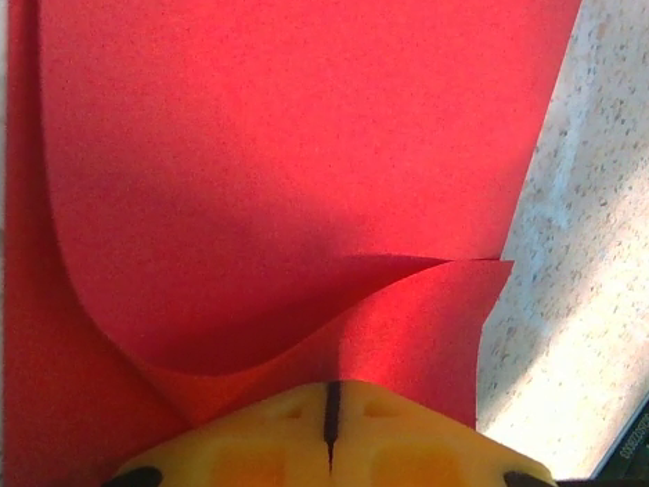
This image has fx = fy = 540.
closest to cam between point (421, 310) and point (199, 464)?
Point (199, 464).

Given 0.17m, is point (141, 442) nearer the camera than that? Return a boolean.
True

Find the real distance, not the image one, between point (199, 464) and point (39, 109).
0.044m.

